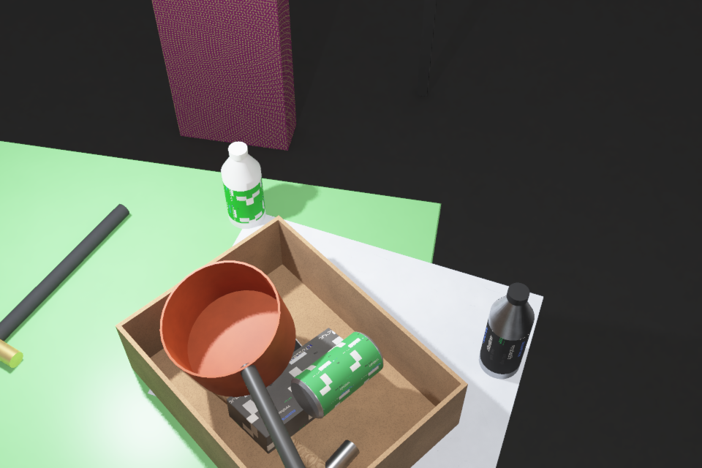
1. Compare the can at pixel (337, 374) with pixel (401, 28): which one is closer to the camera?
the can at pixel (337, 374)
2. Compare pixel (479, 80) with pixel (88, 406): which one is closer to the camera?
pixel (88, 406)
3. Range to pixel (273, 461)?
roughly 1.21 metres
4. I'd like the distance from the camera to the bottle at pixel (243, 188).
roughly 1.39 metres
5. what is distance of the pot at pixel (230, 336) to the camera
roughly 1.24 metres
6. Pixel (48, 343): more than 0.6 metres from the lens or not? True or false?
true
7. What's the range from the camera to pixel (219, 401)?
roughly 1.27 metres
